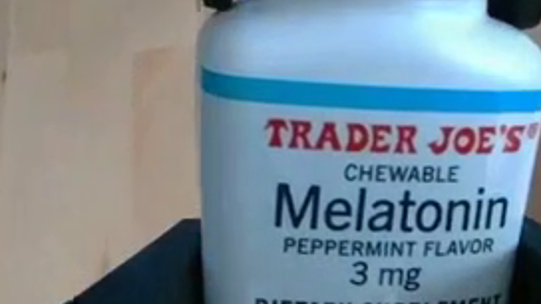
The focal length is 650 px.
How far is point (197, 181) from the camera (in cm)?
38.1
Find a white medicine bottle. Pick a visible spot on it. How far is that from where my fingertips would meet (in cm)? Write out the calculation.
Where the fingertips would meet: pixel (355, 243), depth ≈ 10.9 cm
White medicine bottle: pixel (374, 88), depth ≈ 7.7 cm
Ahead = object depth - fingertip depth = 7.7 - 10.9 = -3.2 cm
Right of the fingertips ≈ -0.1 cm
Down from the fingertips ≈ -2.4 cm
Straight-line distance = √(ahead² + right² + down²) = √((-3.2)² + (-0.1)² + (-2.4)²) = 4.0 cm
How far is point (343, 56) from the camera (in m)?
0.08
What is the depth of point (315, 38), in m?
0.08
